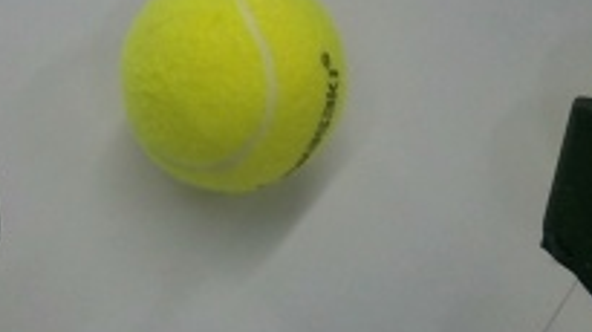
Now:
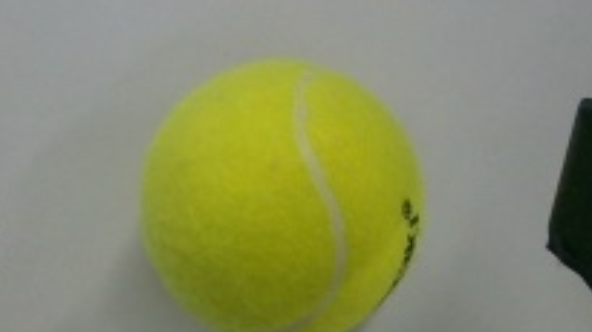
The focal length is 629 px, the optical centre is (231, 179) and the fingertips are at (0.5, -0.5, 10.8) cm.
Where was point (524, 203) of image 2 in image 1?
[447, 92]
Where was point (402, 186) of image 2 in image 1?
[324, 45]
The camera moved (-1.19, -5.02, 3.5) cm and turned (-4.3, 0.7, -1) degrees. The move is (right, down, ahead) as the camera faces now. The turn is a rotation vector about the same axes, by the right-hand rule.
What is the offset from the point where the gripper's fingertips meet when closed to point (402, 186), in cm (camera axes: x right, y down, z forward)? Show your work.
In image 1: (324, 45)
Lens distortion: small
With the camera's turn undone = (324, 45) rotated by (4.3, -0.7, 1) degrees = (321, -3)
Shift in y = -3 − 186 = -189 px
Pixels from centre = -3 − 179 = -182 px
Depth = (focal length × move down − pixels from centre × move ahead) ÷ shift = (629 × (-5.02) − (-182) × 3.5) ÷ (-189) = (-3157.58 − (-637)) ÷ (-189) = -2520.58 ÷ (-189) = 13.3 cm
Right of the camera = (x − centre x) × depth ÷ focal length = (402 − 231) × 13.3 ÷ 629 = 3.6 cm
Down from the camera = (y − centre y) × depth ÷ focal length = (186 − 179) × 13.3 ÷ 629 = 0.1 cm
Offset = (right, down, depth) − fingertips = (3.6, 0.1, 13.3) − (0.5, -0.5, 10.8) = (3.1, 0.6, 2.5) cm
Between the fingers? no
